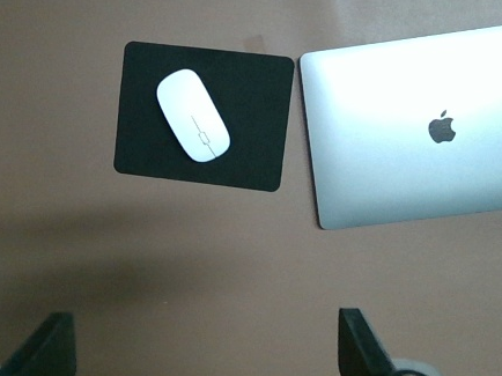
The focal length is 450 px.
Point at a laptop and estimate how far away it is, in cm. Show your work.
Location: (443, 125)
Opposite edges: (432, 36), (453, 214)
Size in the image = sqrt((453 - 432)^2 + (214 - 36)^2) = 179 px
Real size ≈ 20.8 cm
Distance from the camera = focal length * real size / size in the image = 450 * 20.8 / 179 = 52.3 cm
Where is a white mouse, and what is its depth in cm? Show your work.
Location: (183, 98)
Opposite edges: (170, 74), (214, 157)
Size in the image = sqrt((214 - 170)^2 + (157 - 74)^2) = 94 px
Real size ≈ 11.0 cm
Distance from the camera = focal length * real size / size in the image = 450 * 11.0 / 94 = 52.7 cm
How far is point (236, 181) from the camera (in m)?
0.543
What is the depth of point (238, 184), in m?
0.543
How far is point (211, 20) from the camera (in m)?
0.533
